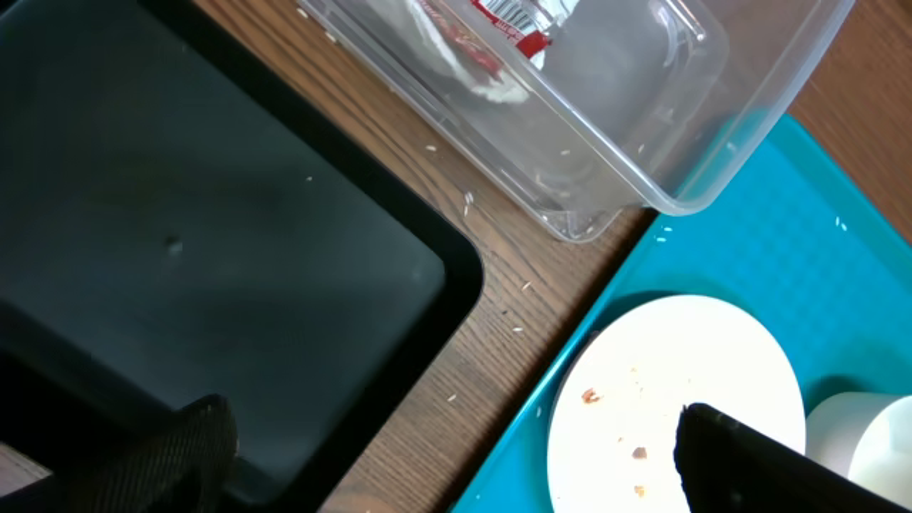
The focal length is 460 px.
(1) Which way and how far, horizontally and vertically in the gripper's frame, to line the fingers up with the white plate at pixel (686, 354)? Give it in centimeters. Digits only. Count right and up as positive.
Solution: 14.9, -11.6
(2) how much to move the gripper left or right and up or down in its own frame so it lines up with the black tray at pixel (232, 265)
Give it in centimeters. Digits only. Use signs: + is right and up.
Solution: -11.6, -3.7
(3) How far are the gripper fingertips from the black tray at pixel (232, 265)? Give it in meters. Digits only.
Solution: 0.188
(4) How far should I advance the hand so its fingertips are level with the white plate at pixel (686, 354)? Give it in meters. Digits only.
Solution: 0.171
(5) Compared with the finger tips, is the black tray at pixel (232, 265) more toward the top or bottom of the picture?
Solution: top
